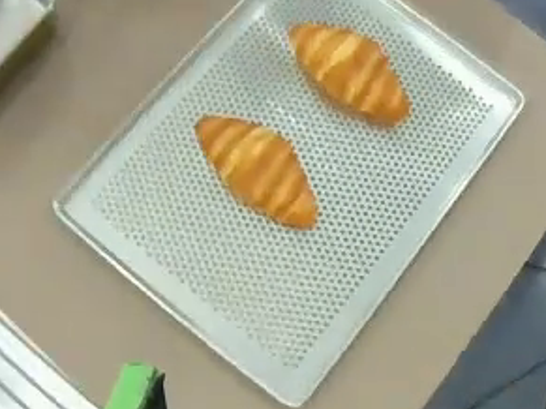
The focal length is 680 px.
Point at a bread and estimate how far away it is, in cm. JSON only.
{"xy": [257, 169], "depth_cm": 61.7}
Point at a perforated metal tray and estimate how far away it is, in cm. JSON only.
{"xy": [278, 297], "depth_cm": 63.6}
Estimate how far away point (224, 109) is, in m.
0.674
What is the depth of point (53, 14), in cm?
63.6
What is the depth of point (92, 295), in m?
0.611
